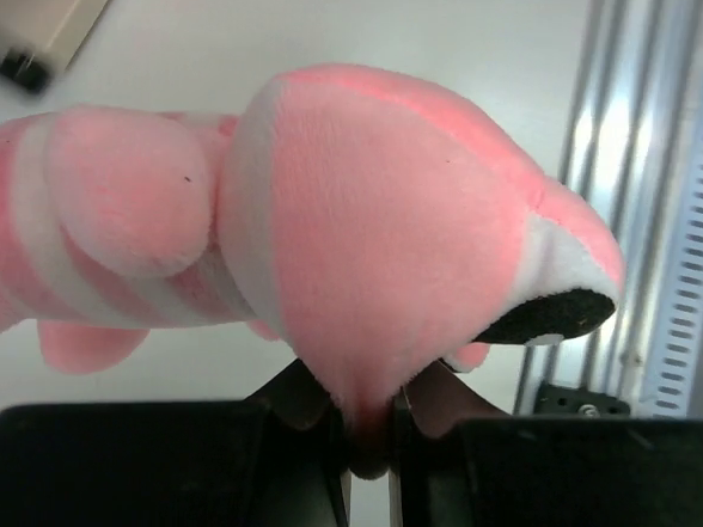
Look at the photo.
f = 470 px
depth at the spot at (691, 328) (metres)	0.349
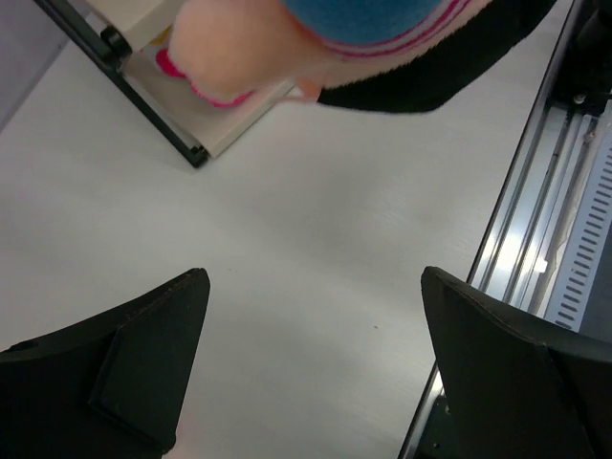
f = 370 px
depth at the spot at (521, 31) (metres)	0.139
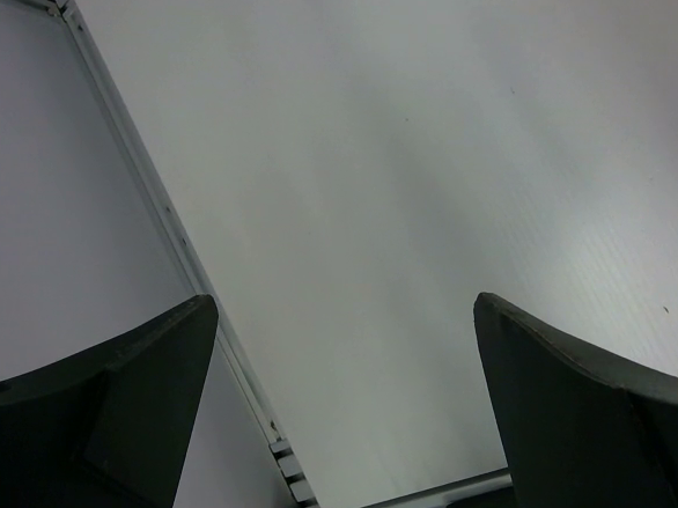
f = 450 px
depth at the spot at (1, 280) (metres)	0.400
